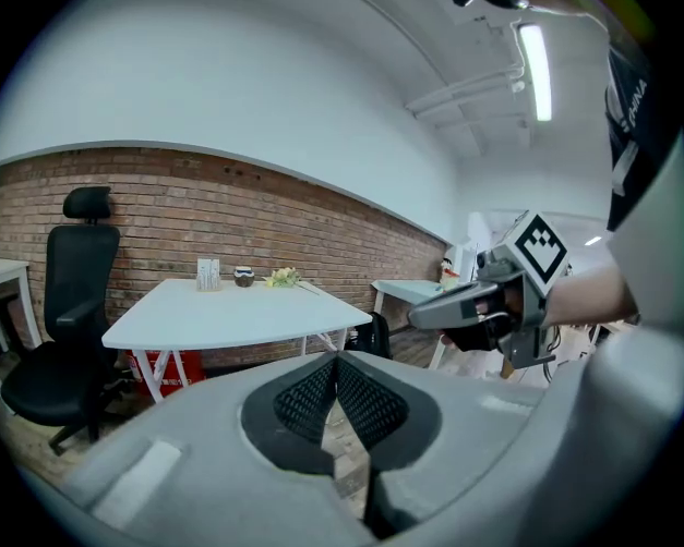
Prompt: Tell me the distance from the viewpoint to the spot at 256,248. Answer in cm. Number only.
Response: 95

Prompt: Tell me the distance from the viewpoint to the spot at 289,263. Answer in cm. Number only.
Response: 110

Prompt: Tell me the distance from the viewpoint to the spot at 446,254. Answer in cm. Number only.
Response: 274

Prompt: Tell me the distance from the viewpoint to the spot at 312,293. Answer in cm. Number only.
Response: 81

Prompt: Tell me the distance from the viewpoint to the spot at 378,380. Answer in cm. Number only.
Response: 7

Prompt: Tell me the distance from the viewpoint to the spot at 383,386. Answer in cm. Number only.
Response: 7

